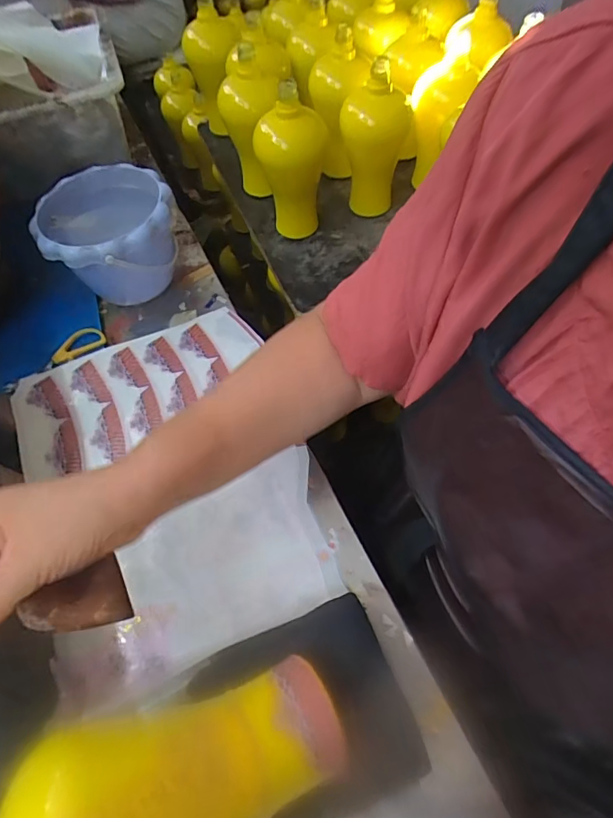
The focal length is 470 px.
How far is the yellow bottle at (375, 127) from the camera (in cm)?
69.3
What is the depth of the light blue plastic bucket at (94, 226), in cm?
58.1
